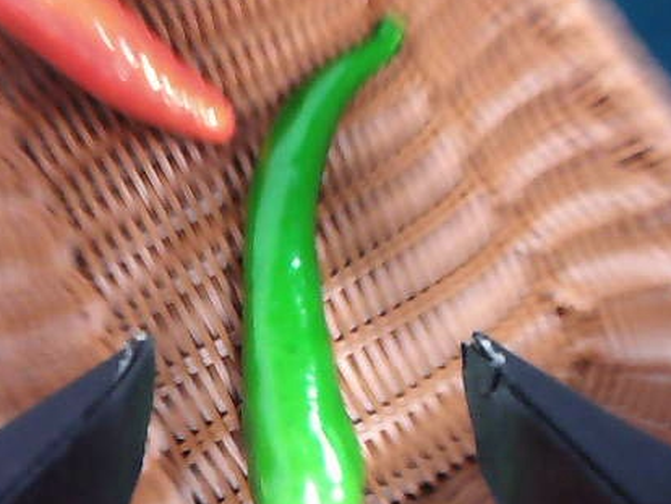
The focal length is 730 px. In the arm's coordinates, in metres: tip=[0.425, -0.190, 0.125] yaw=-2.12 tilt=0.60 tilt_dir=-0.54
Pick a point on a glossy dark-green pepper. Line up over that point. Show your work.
Glossy dark-green pepper: at (305, 449)
Spot straight below the gripper: (313, 372)
Offset right in the picture ≈ -0.002 m
Offset up in the picture ≈ -0.020 m
Picture right, in the arm's axes = (cos(yaw), sin(yaw)) = (cos(-2.12), sin(-2.12)) = (-0.522, -0.853)
Picture up, in the arm's axes = (-sin(yaw), cos(yaw)) = (0.853, -0.522)
Move = offset right * picture right + offset up * picture up = -0.002 * (-0.522, -0.853) + (-0.020) * (0.853, -0.522) = (-0.016, 0.012) m
New position = tip + move = (0.425, -0.190) + (-0.016, 0.012) = (0.409, -0.178) m
Distance to move = sqrt((-0.016)^2 + 0.012^2) = 0.02000 m
Lined up already (within 0.02 m)? 0.02000 >= 0.02, so no
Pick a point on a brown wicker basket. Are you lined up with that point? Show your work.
Brown wicker basket: at (524, 193)
Spot straight below the gripper: (313, 372)
Offset right in the picture ≈ 0.067 m
Offset up in the picture ≈ 0.057 m
Picture right, in the arm's axes = (cos(yaw), sin(yaw)) = (cos(-2.12), sin(-2.12)) = (-0.522, -0.853)
Picture up, in the arm's axes = (-sin(yaw), cos(yaw)) = (0.853, -0.522)
Move = offset right * picture right + offset up * picture up = 0.067 * (-0.522, -0.853) + 0.057 * (0.853, -0.522) = (0.014, -0.087) m
New position = tip + move = (0.425, -0.190) + (0.014, -0.087) = (0.439, -0.277) m
Distance to move = sqrt(0.014^2 + (-0.087)^2) = 0.088 m
Lined up (within 0.02 m)? 0.088 >= 0.02, so no
